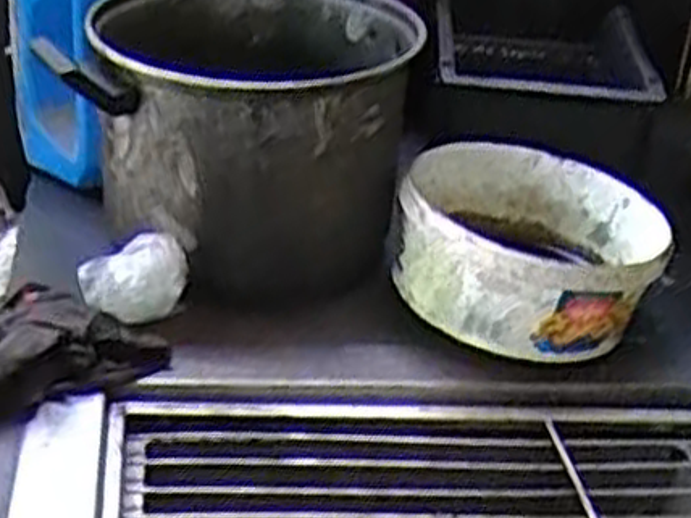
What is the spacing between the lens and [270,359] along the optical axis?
799mm

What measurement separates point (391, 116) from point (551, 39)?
0.417 m

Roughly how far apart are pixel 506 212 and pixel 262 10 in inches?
10.76

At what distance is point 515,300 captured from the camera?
2.537 ft

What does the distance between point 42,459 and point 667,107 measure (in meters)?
0.614

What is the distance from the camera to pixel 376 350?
2.693 ft

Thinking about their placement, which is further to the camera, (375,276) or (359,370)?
(375,276)

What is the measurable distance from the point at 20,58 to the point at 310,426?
0.473 m

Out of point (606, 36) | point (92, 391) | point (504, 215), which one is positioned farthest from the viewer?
point (606, 36)

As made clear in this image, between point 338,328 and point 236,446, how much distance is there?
0.454ft

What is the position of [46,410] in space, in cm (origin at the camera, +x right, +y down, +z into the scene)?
(-19.6, 10.0, 70.7)

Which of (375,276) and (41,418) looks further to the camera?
(375,276)

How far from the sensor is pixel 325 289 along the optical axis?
86.0 cm

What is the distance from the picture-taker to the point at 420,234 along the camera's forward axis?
802 mm

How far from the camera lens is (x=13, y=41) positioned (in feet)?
3.310

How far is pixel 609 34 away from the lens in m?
1.175

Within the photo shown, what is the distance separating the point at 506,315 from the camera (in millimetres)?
781

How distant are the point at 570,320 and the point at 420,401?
0.392 ft

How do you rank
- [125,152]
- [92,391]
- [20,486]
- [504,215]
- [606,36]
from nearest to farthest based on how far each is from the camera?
1. [20,486]
2. [92,391]
3. [125,152]
4. [504,215]
5. [606,36]

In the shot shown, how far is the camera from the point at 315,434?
0.749m

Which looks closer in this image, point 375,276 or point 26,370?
point 26,370

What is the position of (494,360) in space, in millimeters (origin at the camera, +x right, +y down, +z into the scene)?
(110, 75, 822)

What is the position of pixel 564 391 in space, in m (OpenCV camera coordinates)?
(0.157, 0.096, 0.808)
